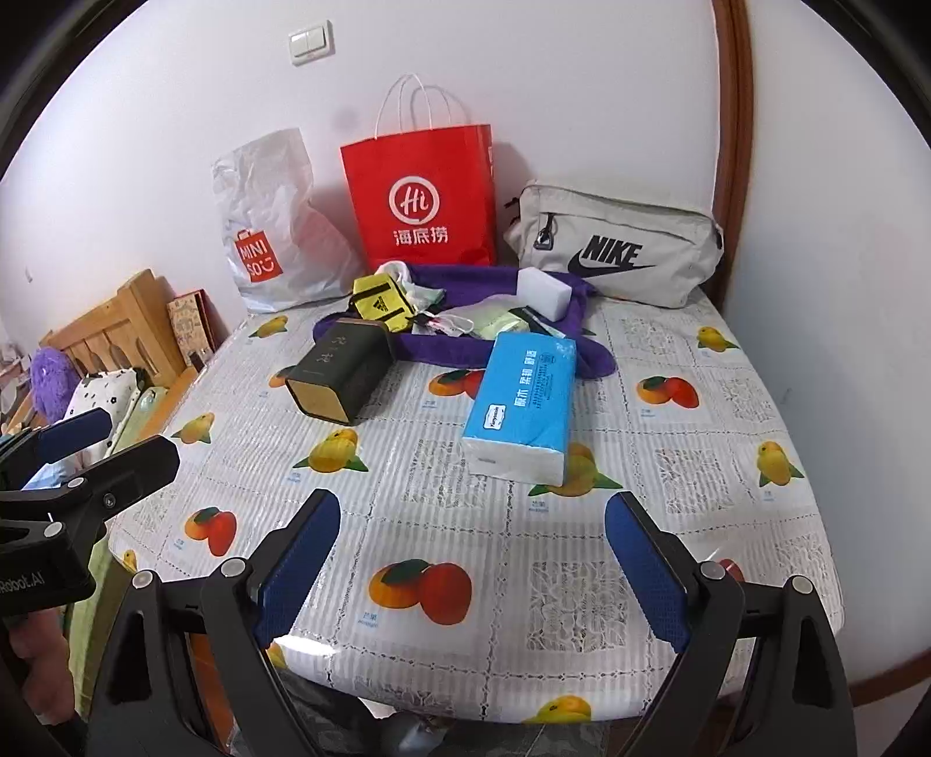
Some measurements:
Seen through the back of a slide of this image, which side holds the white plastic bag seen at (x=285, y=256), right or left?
Right.
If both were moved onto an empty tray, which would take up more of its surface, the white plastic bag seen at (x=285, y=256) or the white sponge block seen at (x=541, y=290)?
The white plastic bag.
